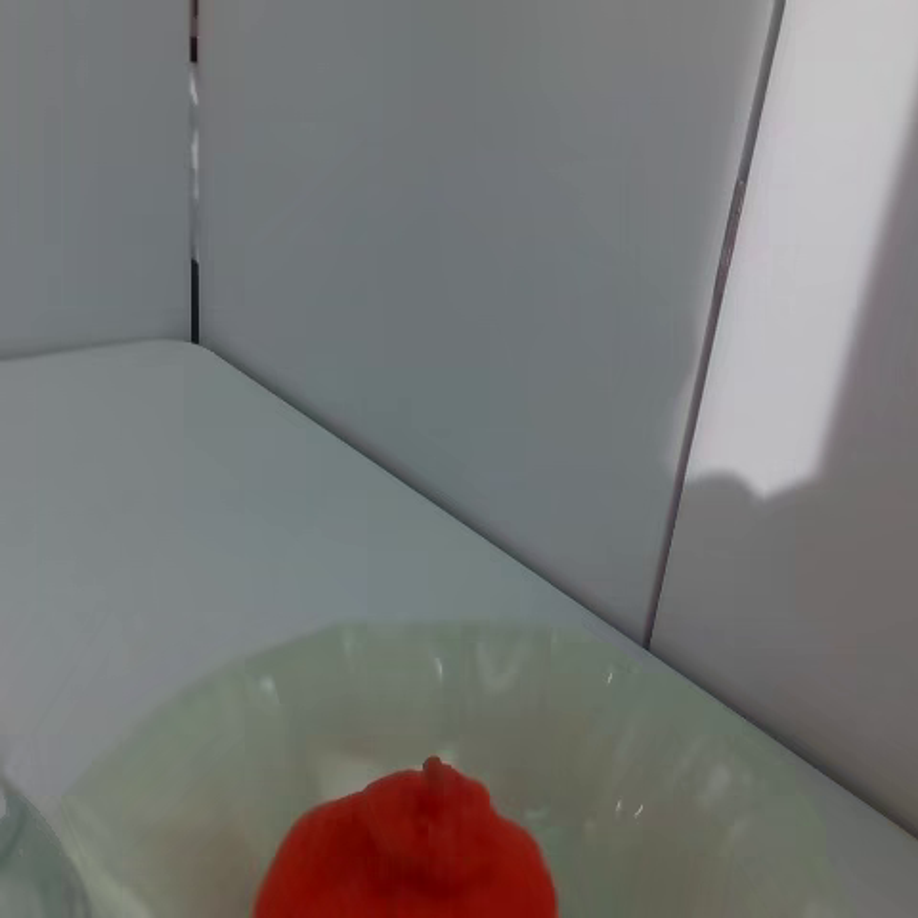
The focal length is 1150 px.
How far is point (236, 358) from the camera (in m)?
0.730
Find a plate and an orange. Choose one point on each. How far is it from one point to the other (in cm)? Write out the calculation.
Plate: pixel (729, 802), depth ≈ 37.8 cm
Orange: pixel (406, 852), depth ≈ 30.2 cm
Gap across the image ≈ 9.1 cm
Depth gap = 37.8 - 30.2 = 7.6 cm
Straight-line distance = √(gap across the image² + depth gap²) = √(9.1² + 7.6²) = 11.9 cm
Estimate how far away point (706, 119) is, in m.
0.442
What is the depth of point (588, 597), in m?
0.547
